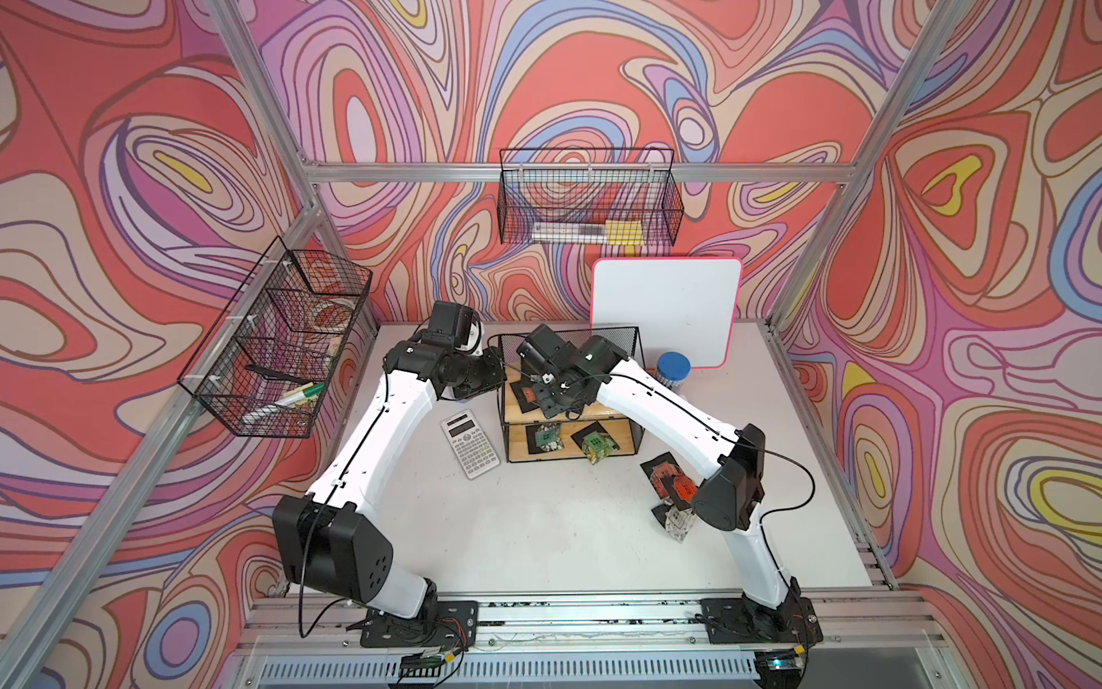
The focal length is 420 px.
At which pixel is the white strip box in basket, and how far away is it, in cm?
(543, 234), 83.6 cm
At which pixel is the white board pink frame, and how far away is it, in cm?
(690, 308), 99.8 cm
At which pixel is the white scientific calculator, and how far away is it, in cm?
(468, 441), 97.1 cm
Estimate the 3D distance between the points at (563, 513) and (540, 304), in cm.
59.3
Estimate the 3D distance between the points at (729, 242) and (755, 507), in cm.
72.5
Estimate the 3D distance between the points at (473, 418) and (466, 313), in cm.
43.1
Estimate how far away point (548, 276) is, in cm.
114.8
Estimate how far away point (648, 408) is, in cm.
54.2
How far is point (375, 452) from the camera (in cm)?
46.1
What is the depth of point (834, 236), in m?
1.004
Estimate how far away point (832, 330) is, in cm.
101.1
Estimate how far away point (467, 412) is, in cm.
102.2
